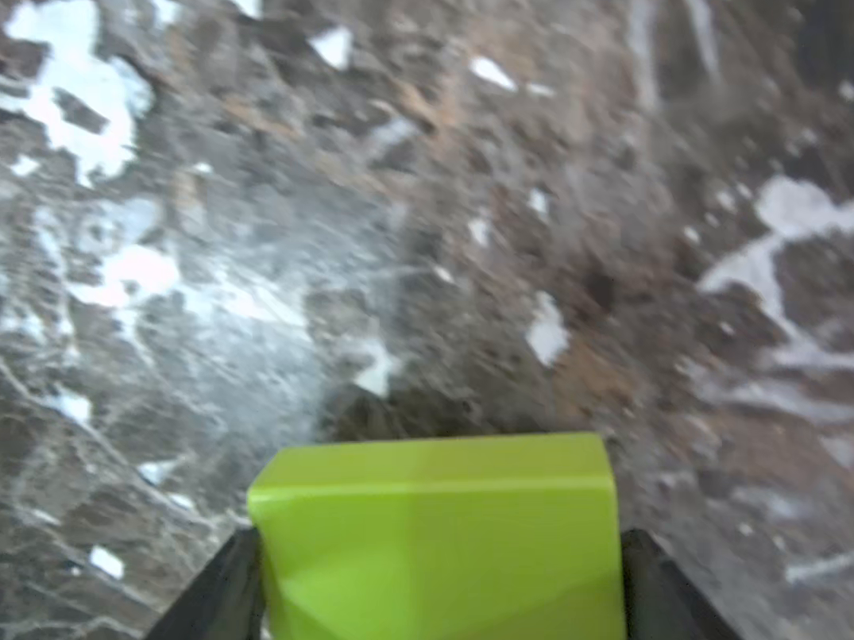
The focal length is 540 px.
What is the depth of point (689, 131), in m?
0.09
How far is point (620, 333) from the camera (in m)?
0.10
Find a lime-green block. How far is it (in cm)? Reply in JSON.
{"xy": [434, 549], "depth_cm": 8.6}
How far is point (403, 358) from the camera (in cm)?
10.7
